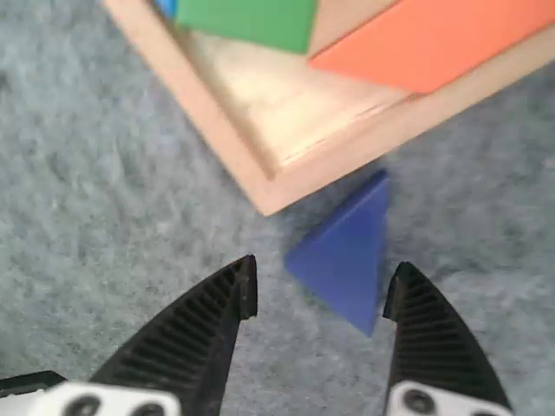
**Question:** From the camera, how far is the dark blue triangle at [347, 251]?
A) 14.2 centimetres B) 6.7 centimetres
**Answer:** A)

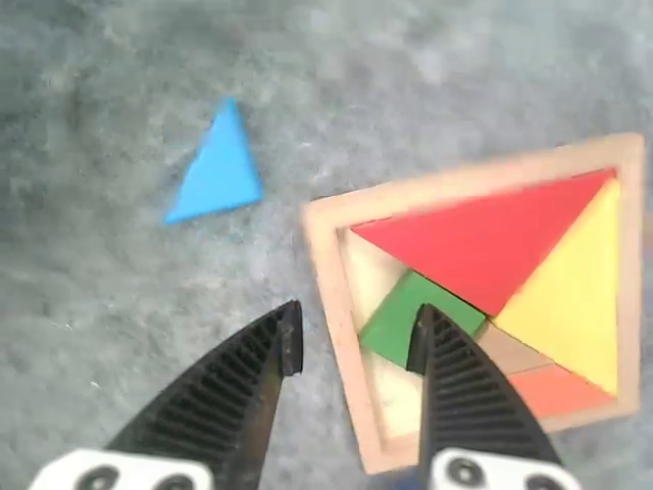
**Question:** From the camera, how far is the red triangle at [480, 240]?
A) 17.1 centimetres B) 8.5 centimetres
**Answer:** A)

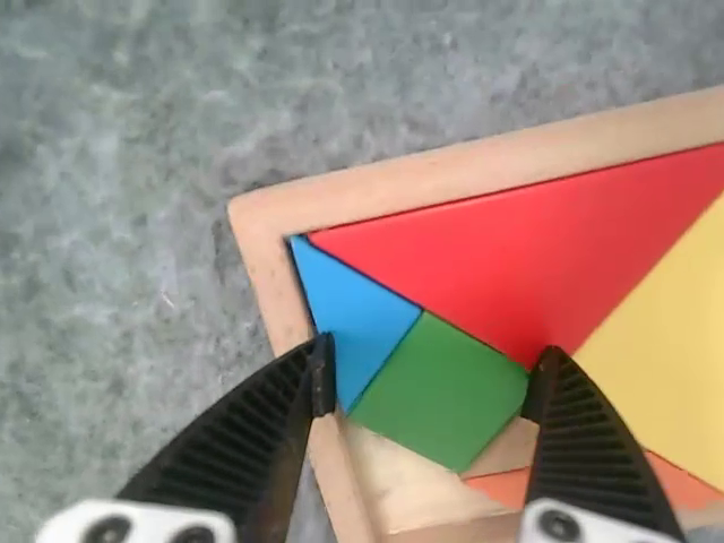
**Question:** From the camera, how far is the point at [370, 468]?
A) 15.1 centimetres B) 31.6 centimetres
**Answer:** A)

